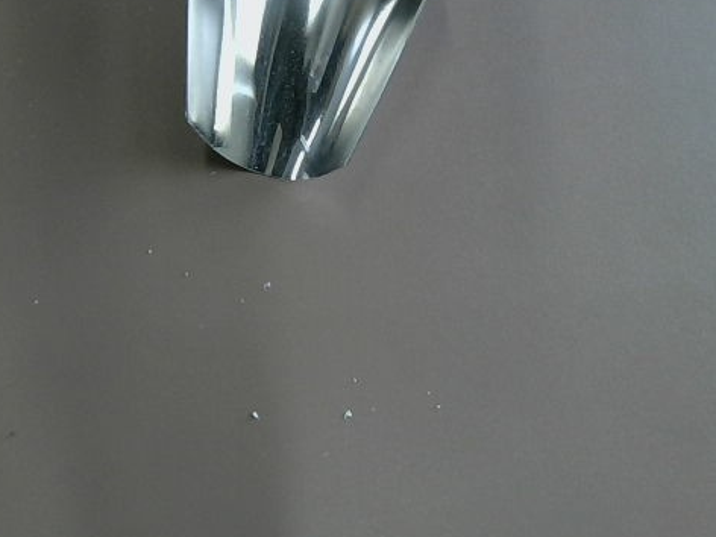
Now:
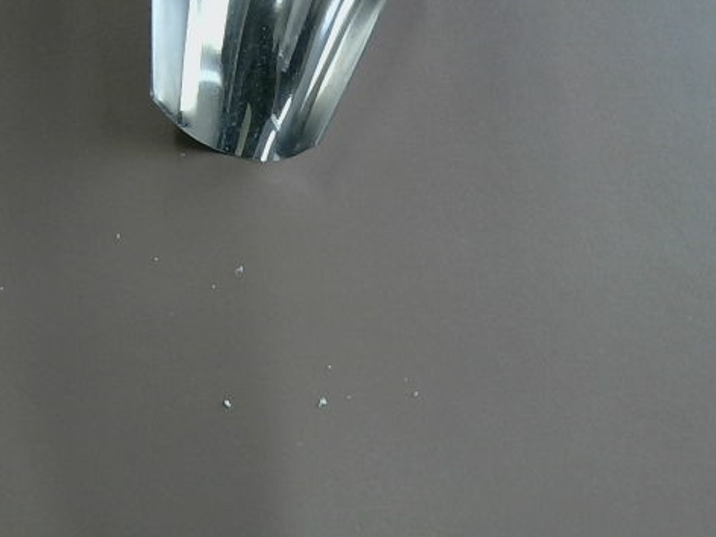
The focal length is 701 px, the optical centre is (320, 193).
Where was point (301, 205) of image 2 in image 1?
[327, 222]
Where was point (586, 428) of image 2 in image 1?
[604, 441]
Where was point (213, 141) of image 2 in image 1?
[243, 161]
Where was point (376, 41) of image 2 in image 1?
[401, 64]
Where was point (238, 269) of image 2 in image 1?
[267, 284]
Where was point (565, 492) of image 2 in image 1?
[584, 503]
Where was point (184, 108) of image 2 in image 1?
[217, 128]
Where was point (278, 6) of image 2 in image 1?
[307, 31]
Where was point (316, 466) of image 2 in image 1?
[341, 477]
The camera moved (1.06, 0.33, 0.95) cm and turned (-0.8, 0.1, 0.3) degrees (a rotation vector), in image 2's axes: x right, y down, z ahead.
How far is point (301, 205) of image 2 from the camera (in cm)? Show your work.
Match in image 1: (327, 222)
Lens distortion: small
Corrected for the turn = (327, 222) rotated by (0.8, -0.1, -0.3) degrees = (326, 212)
Shift in x = 326 - 301 = 25 px
Pixels from centre = 326 - 320 = 6 px
Depth = (focal length × move right - pixels from centre × move ahead) / shift = (701 × 1.06 - 6 × 0.95) / 25 = (743.06 - 5.7) / 25 = 737.36 / 25 = 29.5 cm
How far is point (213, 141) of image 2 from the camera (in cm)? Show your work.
Match in image 1: (243, 161)
Lens distortion: small
Corrected for the turn = (243, 161) rotated by (0.8, -0.1, -0.3) degrees = (242, 152)
Shift in x = 242 - 213 = 29 px
Pixels from centre = 242 - 320 = -78 px
Depth = (focal length × move right - pixels from centre × move ahead) / shift = (701 × 1.06 - (-78) × 0.95) / 29 = (743.06 - (-74.1)) / 29 = 817.16 / 29 = 28.2 cm
